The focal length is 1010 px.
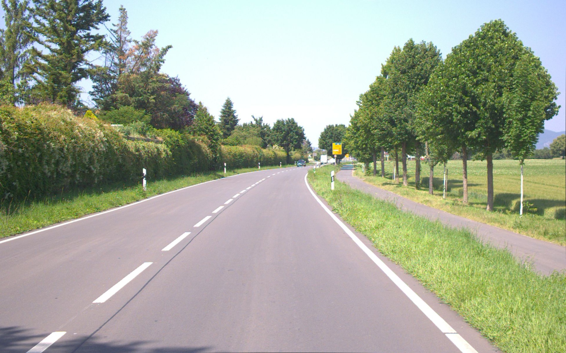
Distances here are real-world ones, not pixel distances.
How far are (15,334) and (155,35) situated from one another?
64.1 m

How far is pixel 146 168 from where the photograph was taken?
51884 millimetres

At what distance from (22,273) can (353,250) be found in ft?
18.9

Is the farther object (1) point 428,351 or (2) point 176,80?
(2) point 176,80

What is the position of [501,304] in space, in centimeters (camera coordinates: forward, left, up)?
(946, -206, -123)

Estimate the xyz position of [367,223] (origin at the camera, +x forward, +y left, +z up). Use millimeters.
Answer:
(22226, -1891, -1109)

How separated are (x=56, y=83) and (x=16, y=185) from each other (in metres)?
38.1

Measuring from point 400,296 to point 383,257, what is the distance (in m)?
4.36

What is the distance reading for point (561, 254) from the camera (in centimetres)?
2247

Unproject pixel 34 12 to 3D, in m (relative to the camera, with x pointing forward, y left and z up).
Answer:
(71.02, 17.36, 11.25)

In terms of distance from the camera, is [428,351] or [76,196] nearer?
[428,351]

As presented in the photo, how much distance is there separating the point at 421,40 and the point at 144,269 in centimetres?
6452

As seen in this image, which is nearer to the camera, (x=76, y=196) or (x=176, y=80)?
(x=76, y=196)

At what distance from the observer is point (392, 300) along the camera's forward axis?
11.0 meters

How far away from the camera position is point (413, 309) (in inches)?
408

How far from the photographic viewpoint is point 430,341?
8.53 metres

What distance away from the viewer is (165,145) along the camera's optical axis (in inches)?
2259

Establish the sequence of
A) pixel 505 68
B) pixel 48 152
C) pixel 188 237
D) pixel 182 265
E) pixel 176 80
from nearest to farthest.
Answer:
pixel 182 265, pixel 188 237, pixel 48 152, pixel 505 68, pixel 176 80

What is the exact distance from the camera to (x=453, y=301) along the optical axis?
10.7 metres

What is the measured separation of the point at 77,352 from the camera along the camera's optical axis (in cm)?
787

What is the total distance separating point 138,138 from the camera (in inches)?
2006

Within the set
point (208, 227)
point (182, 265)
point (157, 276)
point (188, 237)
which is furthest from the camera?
point (208, 227)

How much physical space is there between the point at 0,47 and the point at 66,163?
1561 inches
